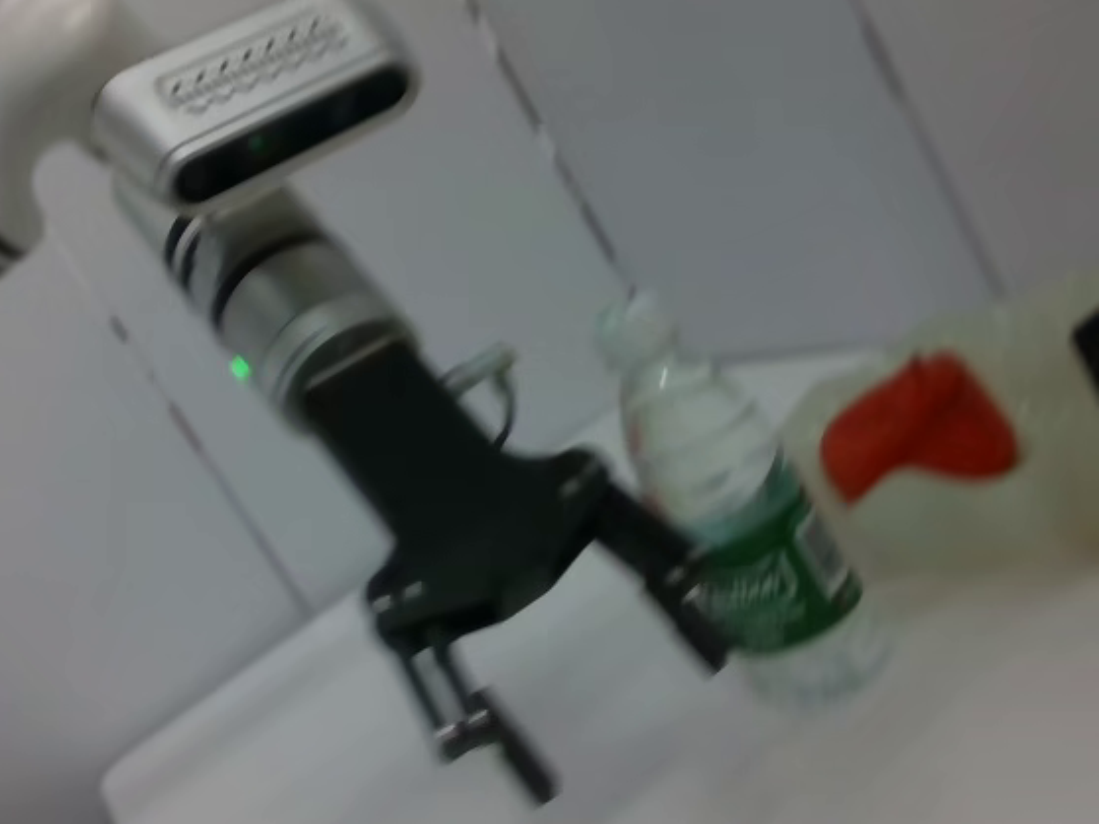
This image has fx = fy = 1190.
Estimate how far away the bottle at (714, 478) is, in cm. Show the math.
Actual size ≈ 17.9 cm
Endpoints: (617, 308), (838, 697)
Size in pixels = sqrt((838 - 617)^2 + (697 - 308)^2) = 447 px
Distance = focal length * actual size / size in pixels = 1190 * 17.9 / 447 = 47.7 cm
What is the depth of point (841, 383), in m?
0.658
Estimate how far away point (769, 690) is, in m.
0.496
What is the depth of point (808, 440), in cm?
63.1
